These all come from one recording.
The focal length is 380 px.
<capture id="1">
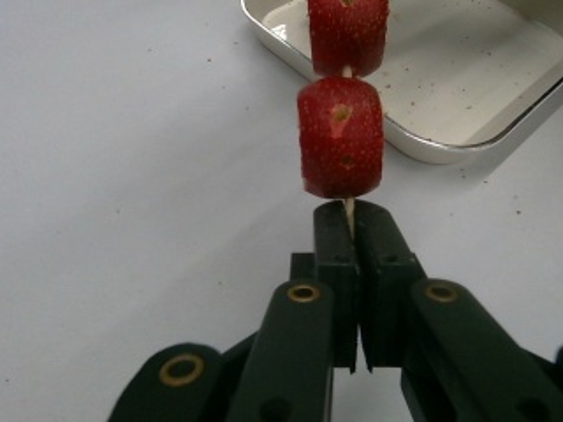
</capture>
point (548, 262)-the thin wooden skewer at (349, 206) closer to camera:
The thin wooden skewer at (349, 206).
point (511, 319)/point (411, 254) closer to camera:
Point (411, 254).
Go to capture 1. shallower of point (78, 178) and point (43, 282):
Point (43, 282).
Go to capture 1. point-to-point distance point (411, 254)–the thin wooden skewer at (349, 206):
2 cm.
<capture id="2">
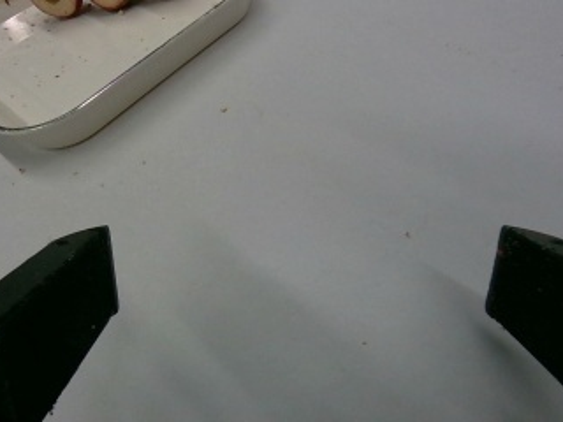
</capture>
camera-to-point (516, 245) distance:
8 cm.
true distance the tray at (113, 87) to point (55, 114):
4 cm.
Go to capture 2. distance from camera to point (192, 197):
14 cm.
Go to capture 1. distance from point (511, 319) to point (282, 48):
15 cm.
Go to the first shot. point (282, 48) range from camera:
18 cm.
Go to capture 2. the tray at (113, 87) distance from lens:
15 cm.
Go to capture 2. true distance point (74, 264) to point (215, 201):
7 cm.
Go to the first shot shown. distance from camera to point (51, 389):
12 cm.
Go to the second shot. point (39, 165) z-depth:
16 cm.
